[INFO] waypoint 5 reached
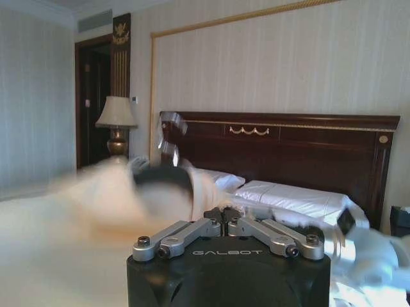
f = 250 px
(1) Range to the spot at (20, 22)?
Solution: Roughly 2.97 m.
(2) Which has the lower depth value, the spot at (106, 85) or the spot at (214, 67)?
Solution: The spot at (214, 67).
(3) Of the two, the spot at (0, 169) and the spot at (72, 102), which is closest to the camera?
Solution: The spot at (0, 169).
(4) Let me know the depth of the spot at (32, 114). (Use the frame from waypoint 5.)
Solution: Roughly 3.18 m.
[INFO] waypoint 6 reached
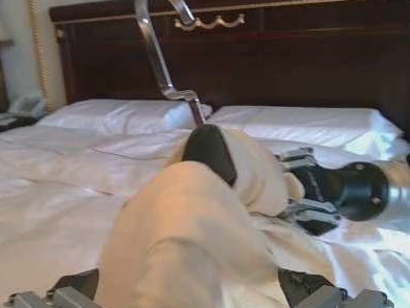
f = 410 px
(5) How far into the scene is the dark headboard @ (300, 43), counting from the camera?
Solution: Roughly 1.88 m.
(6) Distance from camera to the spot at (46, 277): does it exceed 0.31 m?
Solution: Yes.
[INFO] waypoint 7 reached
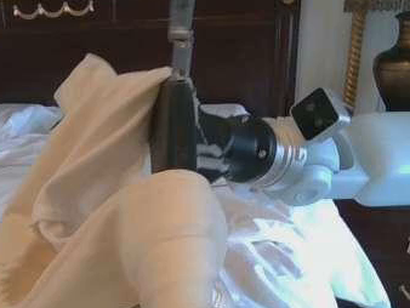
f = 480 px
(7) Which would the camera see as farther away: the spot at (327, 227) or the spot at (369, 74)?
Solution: The spot at (369, 74).
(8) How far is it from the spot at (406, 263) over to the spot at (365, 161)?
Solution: Roughly 1.14 m.
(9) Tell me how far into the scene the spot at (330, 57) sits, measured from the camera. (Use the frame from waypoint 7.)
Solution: Roughly 1.94 m.
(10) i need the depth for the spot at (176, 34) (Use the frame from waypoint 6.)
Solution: Roughly 2.10 m.
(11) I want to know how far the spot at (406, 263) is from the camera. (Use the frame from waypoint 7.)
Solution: Roughly 1.56 m.
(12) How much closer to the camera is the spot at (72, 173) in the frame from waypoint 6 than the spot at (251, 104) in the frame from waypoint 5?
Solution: 0.84 m.
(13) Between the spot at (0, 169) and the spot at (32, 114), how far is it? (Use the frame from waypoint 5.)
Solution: Roughly 0.77 m.
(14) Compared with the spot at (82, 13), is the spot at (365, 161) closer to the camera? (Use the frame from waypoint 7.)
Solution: Yes.
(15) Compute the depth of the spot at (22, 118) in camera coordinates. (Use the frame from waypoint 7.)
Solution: Roughly 1.82 m.
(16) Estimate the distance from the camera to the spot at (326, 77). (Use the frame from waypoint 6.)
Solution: Roughly 1.88 m.
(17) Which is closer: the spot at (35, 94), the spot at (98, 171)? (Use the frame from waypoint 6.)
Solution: The spot at (98, 171).
